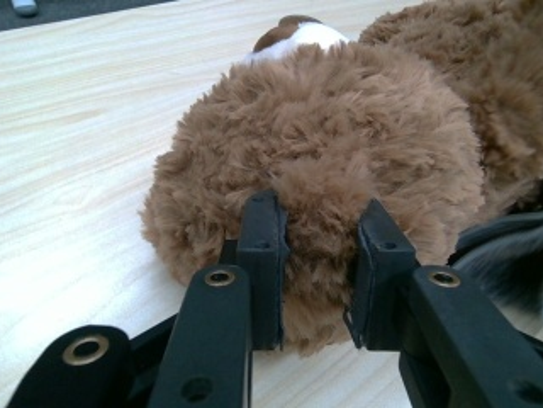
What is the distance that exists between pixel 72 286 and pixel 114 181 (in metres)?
0.07

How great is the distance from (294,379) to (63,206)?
156 millimetres

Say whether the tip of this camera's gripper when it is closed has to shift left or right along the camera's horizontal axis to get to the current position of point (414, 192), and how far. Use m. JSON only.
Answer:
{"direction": "right", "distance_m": 0.028}

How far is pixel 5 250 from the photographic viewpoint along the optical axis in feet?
0.62

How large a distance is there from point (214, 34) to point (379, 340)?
314 mm

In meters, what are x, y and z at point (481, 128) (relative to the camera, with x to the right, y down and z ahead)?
(0.082, -0.030, 0.142)

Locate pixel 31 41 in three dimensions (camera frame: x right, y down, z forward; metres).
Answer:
(-0.186, -0.126, 0.287)

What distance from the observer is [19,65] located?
27.0 cm

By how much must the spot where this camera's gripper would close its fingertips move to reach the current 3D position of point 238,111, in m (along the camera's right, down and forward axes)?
(-0.022, -0.037, 0.003)

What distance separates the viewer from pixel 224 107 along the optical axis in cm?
12.1

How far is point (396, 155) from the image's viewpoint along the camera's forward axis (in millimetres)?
100

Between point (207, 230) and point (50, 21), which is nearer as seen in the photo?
point (207, 230)

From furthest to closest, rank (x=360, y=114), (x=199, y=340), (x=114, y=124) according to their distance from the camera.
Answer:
(x=114, y=124) > (x=360, y=114) > (x=199, y=340)

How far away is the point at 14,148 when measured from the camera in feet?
0.74

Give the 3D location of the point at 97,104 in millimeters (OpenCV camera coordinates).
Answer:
(-121, -69, 258)

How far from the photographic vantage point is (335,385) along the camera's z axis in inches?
6.89

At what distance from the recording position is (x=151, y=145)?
0.800 ft

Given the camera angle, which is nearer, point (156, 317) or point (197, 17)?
point (156, 317)

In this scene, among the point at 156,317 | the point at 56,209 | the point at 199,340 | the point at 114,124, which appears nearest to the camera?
the point at 199,340

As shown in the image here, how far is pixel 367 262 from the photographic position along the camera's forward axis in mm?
81

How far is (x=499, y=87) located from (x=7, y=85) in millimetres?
297

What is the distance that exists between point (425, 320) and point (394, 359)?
0.14 m

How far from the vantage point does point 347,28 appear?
0.37m

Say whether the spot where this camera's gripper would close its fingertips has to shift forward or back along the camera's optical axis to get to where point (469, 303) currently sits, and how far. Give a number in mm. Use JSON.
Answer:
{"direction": "back", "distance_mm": 49}

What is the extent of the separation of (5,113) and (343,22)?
0.31m

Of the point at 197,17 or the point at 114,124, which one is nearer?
the point at 114,124

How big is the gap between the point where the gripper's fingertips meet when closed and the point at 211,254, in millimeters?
34
